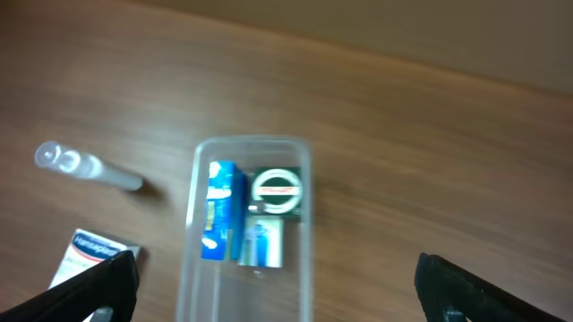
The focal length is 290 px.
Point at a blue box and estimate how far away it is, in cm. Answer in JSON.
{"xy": [224, 228], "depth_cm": 32.2}
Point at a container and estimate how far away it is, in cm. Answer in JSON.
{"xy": [229, 292], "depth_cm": 38.2}
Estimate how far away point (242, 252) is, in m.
0.360
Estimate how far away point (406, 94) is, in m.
0.439
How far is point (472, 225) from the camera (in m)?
0.379
